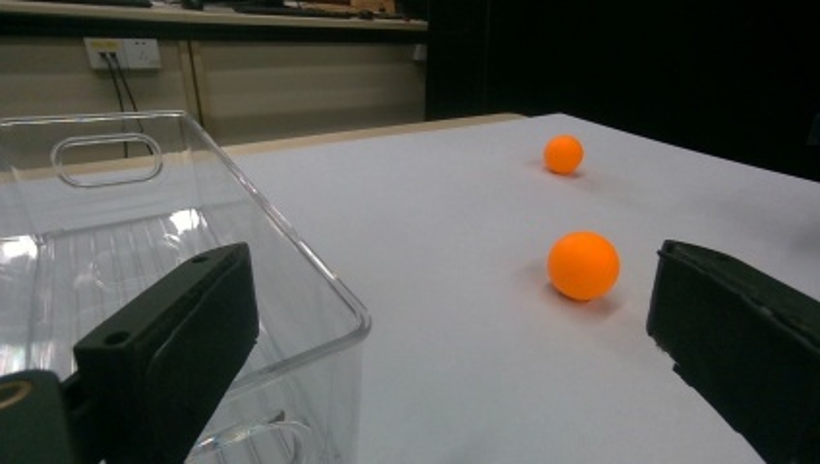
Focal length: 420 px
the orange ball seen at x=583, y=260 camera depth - 232mm.
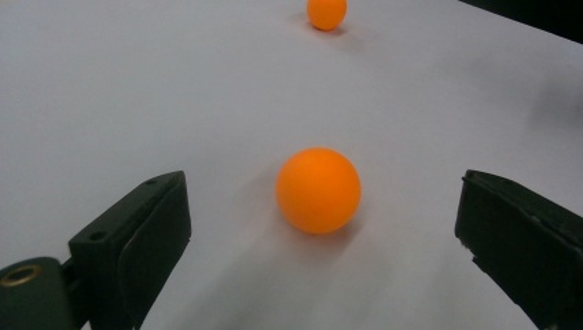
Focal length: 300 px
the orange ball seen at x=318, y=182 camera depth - 125mm.
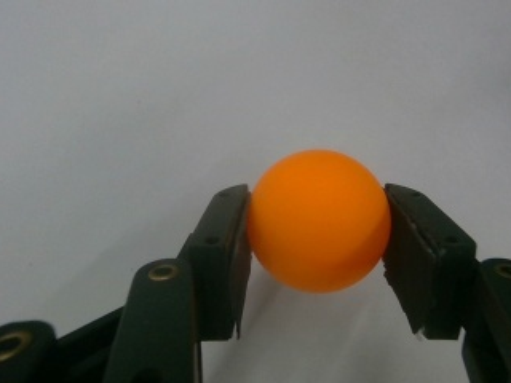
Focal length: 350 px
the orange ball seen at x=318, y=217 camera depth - 70mm.
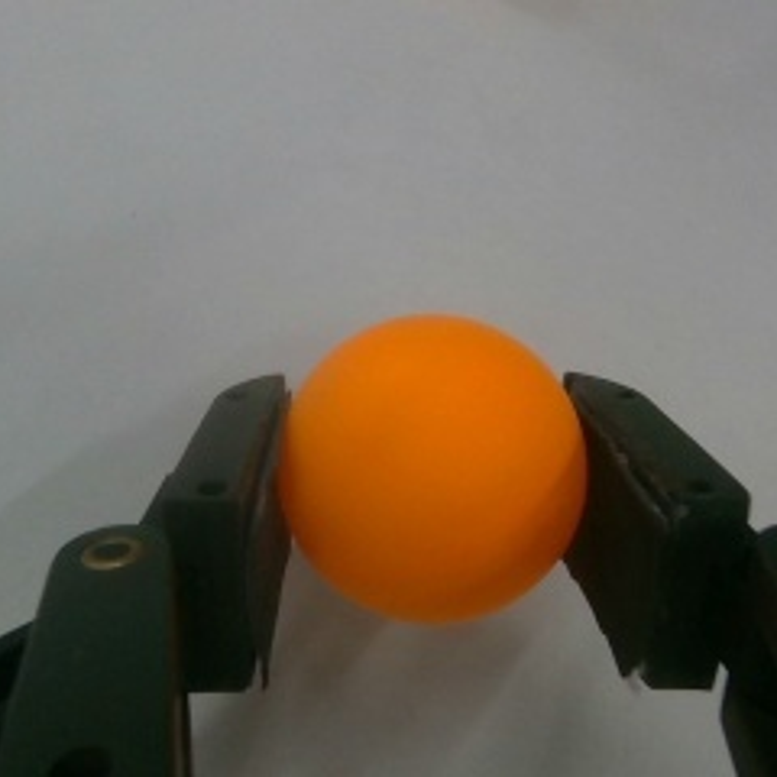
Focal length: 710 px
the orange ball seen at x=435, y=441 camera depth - 76mm.
